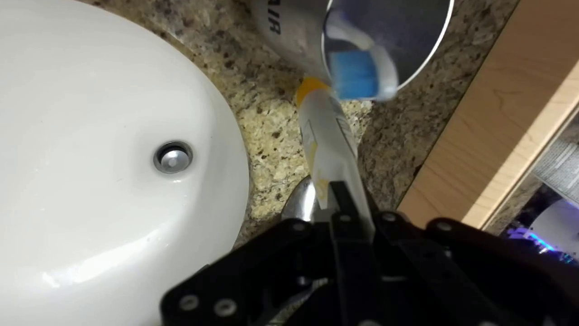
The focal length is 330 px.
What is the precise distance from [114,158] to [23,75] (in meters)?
0.130

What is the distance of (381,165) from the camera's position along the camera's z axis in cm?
34.4

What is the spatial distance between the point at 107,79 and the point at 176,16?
164mm

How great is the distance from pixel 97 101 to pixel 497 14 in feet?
1.224

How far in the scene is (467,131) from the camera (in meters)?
0.264

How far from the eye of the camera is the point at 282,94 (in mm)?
287

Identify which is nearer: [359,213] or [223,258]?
[223,258]

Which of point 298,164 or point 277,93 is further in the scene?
point 298,164

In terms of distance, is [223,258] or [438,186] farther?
[438,186]

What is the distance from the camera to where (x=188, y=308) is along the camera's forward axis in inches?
3.25

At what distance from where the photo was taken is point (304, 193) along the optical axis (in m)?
0.369

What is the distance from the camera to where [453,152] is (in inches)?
10.80

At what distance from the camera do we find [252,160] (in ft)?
1.050

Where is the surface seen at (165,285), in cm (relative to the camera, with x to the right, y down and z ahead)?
(-15.9, 15.4, 42.5)

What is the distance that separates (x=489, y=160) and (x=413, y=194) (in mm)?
76

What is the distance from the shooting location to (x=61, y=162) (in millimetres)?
366

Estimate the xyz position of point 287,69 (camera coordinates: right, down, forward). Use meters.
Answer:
(-0.001, -0.079, 0.275)

